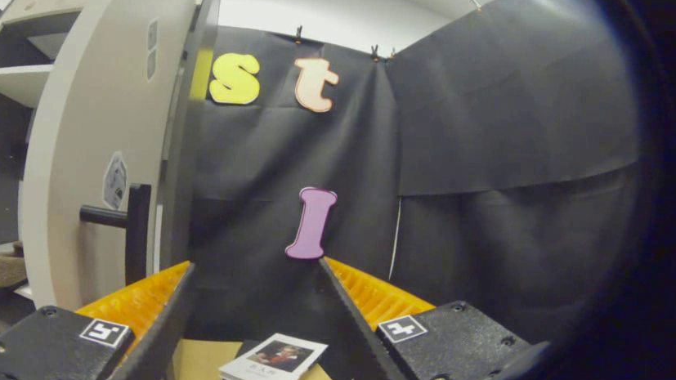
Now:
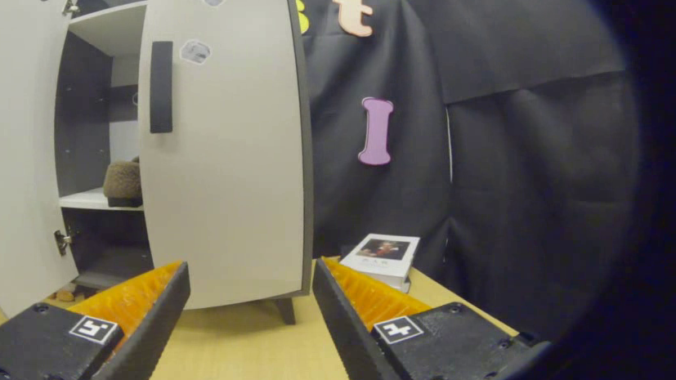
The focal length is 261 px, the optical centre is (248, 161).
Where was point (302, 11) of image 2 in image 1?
[252, 74]
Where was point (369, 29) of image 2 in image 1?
[328, 103]
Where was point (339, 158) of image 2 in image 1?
[263, 250]
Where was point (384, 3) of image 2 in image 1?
[355, 70]
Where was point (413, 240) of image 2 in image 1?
[318, 348]
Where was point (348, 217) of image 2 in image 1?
[262, 309]
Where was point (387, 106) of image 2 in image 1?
[329, 198]
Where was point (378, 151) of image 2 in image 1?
[309, 246]
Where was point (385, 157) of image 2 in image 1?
[316, 252]
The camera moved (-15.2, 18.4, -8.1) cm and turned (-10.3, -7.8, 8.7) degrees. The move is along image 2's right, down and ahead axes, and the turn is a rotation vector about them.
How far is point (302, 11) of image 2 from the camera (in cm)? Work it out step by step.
Match in image 1: (252, 74)
Lens distortion: too large to triangulate
Depth ≈ 95.0 cm
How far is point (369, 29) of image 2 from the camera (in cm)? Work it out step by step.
Match in image 1: (328, 103)
Lens distortion: too large to triangulate
Depth ≈ 92.3 cm
